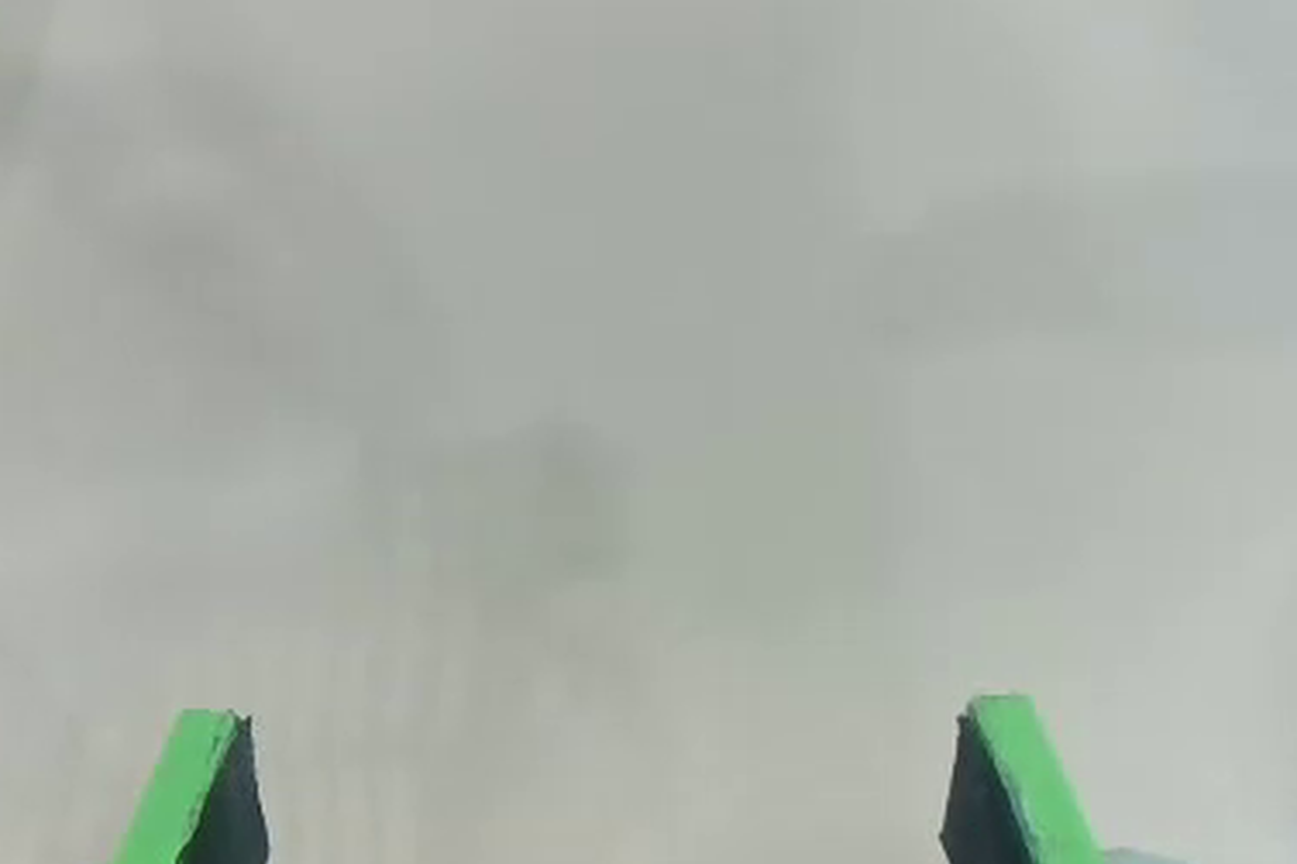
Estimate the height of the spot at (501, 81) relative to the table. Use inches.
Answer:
0.0 inches
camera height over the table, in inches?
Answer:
10.7 inches
